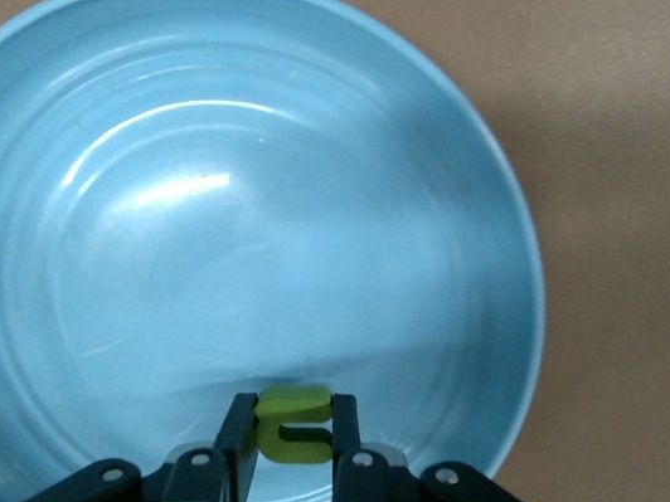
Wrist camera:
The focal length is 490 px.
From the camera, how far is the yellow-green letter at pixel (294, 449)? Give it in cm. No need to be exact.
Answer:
The yellow-green letter at pixel (294, 449) sits about 15 centimeters away.
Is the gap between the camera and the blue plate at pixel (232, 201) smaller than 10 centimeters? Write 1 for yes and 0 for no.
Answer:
0
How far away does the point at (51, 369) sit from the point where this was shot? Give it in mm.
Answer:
Its depth is about 169 millimeters.
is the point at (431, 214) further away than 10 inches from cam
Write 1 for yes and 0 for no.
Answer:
0
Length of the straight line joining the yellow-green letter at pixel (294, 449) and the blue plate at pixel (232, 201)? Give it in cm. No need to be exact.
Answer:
About 8 centimeters apart.
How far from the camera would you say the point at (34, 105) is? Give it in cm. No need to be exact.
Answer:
Depth: 15 centimeters.
